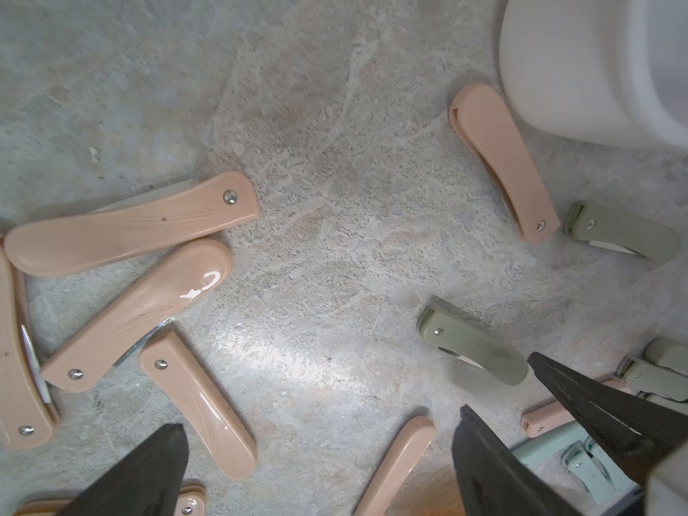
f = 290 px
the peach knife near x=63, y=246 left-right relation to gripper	left
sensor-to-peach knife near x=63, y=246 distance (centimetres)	11.2
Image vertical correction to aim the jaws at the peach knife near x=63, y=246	up
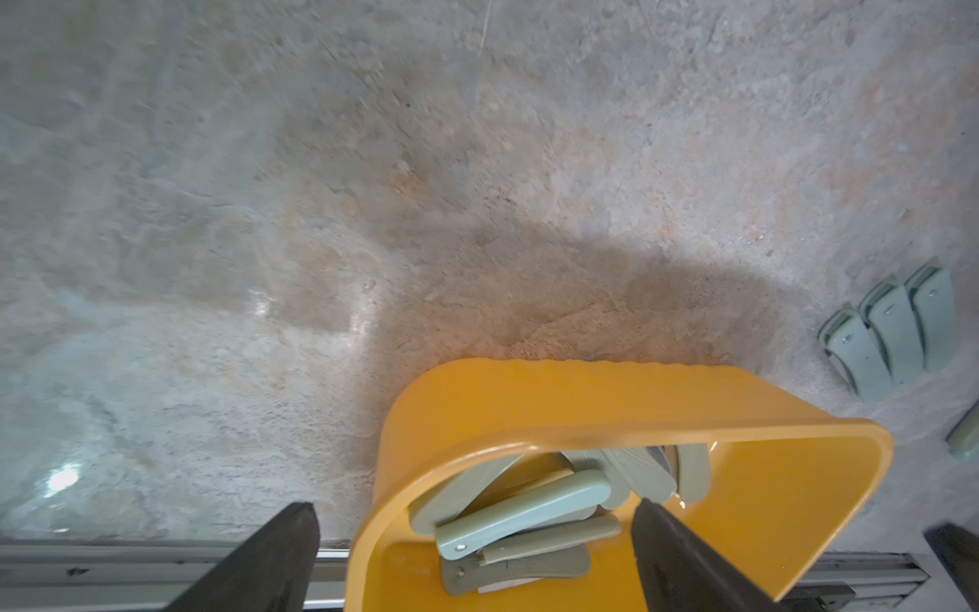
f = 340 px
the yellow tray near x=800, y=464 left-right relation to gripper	right
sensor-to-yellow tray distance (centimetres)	19.4
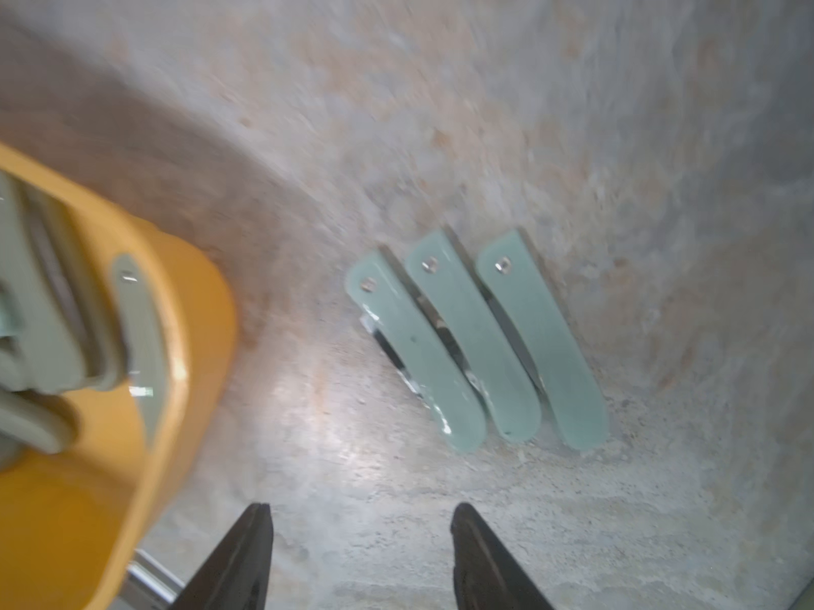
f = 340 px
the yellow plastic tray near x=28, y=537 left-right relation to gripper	left
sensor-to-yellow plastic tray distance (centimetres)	17.2
